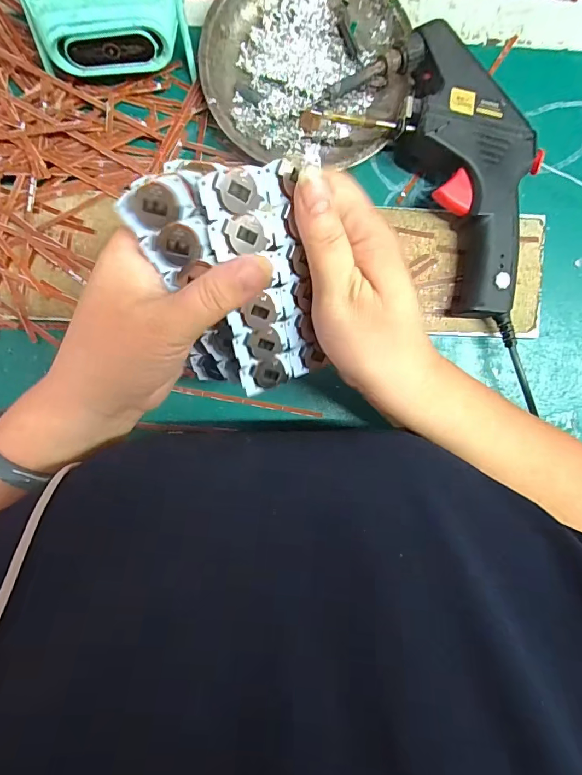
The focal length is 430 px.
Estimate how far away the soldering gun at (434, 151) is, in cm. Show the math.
Edge pixels: (404, 44), (513, 303)
Physical size ≈ 19.2 cm
Size in pixels = sqrt((513 - 404)^2 + (303 - 44)^2) = 281 px
Depth = focal length * physical size / size in pixels = 430 * 19.2 / 281 = 29.4 cm
